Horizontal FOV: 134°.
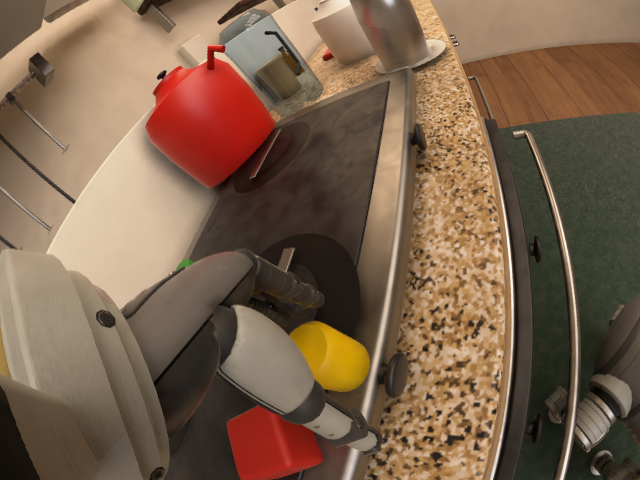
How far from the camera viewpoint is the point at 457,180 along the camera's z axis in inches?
10.80

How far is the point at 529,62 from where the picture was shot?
4.894 ft

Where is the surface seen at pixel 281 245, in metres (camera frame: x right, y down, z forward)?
(-0.046, 0.007, 0.324)

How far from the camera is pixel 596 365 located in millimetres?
319

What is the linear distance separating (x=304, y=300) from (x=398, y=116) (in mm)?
308

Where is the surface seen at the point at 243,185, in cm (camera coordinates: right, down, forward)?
(-14.4, -10.3, 49.6)

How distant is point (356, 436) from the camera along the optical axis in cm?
8.7

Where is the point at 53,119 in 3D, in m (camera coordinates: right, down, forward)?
(-0.973, -0.440, 0.588)

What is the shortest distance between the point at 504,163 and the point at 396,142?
24.7cm

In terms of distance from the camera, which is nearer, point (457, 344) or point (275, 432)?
point (275, 432)

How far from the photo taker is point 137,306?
5.7 centimetres

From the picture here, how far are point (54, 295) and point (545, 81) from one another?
246.1 centimetres

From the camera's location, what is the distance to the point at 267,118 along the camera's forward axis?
0.55m

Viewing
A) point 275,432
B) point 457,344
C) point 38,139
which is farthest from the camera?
point 38,139

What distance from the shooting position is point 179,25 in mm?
1007

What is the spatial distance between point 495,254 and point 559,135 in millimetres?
1624

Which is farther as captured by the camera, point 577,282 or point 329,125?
point 577,282

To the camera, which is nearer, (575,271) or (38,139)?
(38,139)

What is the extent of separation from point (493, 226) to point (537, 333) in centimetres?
93.0

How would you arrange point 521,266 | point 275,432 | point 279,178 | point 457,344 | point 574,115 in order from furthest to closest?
point 574,115 > point 279,178 > point 521,266 > point 457,344 > point 275,432

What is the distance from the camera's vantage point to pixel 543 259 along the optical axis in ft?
2.91

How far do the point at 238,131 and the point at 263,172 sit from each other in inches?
4.38

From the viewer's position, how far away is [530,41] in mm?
1481
